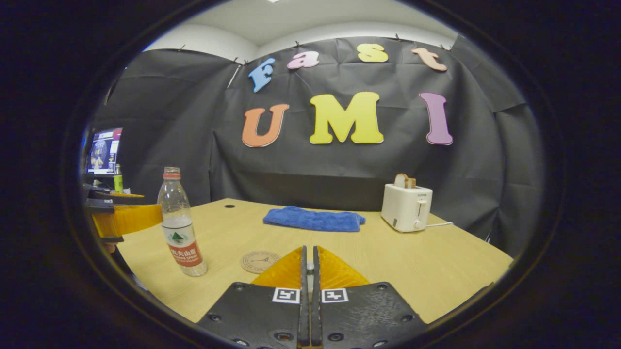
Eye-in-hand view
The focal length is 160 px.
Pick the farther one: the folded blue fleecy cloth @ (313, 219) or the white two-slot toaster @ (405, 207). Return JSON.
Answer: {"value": "folded blue fleecy cloth"}
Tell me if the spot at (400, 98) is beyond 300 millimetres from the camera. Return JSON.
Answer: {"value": true}
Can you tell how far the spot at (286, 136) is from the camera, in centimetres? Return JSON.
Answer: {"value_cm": 84.3}
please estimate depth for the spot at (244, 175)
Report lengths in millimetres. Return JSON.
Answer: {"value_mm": 947}
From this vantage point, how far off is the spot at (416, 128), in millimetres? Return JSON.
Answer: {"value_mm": 563}
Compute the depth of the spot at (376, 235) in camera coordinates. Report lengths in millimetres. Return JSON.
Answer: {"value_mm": 457}
